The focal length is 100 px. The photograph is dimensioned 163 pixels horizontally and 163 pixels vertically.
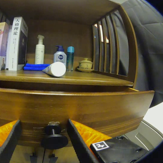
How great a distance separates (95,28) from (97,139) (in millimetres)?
640

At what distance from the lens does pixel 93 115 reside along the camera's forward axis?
0.529 ft

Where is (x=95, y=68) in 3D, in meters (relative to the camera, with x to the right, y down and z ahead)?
(0.086, -0.090, 0.584)

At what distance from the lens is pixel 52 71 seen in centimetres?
21.3

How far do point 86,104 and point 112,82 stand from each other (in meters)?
0.147

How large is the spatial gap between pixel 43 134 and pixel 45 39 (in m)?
0.543

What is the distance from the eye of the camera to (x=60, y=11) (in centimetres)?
38.1

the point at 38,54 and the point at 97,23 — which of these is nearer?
the point at 38,54

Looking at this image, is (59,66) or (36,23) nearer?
(59,66)

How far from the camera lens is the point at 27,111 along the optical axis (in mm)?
120

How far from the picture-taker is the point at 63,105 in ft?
0.453

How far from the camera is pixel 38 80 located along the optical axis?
0.643 feet

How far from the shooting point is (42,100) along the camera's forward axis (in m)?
0.125

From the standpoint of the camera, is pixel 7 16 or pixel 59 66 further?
pixel 7 16

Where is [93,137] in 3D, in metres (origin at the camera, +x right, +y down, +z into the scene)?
(0.021, 0.075, 0.099)

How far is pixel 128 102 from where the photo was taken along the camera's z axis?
0.615 feet

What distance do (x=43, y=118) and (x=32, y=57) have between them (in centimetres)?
46.6
